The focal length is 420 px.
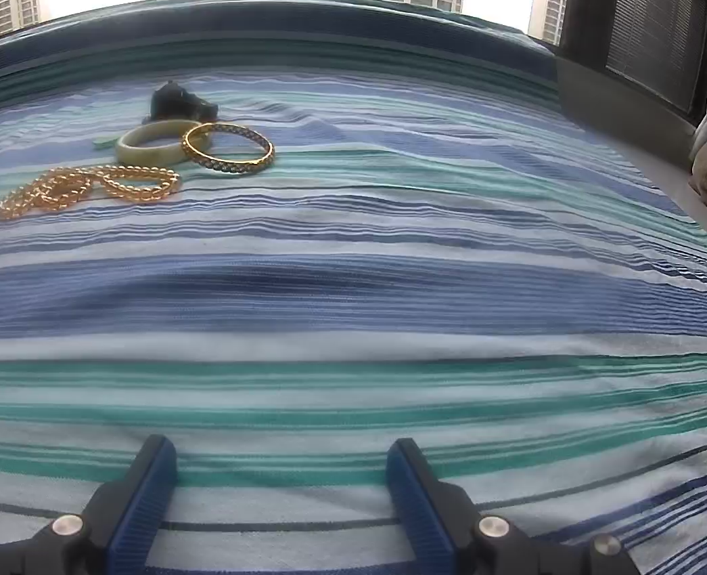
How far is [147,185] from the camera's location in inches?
9.31

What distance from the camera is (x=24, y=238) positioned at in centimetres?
17.9

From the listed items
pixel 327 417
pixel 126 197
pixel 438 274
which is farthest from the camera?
pixel 126 197

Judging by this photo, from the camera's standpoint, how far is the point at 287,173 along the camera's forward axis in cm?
26.3

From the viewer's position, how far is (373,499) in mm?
107

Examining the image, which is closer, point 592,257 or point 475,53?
point 592,257

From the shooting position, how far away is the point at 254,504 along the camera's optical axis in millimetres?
100

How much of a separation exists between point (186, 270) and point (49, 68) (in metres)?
0.60

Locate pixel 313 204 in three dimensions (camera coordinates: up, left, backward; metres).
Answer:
(0.046, 0.021, -0.228)

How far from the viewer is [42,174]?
246mm

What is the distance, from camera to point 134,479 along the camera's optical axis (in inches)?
3.05

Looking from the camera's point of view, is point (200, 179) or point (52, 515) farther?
point (200, 179)

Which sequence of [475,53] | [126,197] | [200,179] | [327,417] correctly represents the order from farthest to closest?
[475,53]
[200,179]
[126,197]
[327,417]

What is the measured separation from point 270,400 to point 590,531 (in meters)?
0.12

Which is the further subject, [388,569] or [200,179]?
[200,179]

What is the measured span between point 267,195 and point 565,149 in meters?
0.41

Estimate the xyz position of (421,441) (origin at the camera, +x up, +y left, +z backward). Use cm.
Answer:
(-4.8, -2.3, -12.5)

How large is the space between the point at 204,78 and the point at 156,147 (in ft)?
0.99

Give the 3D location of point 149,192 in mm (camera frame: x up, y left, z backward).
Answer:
(60, 119, -222)

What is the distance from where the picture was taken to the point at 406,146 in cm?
33.5

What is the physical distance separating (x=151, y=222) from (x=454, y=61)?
1.965 ft

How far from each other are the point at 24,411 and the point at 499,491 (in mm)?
161

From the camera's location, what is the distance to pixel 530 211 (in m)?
0.28
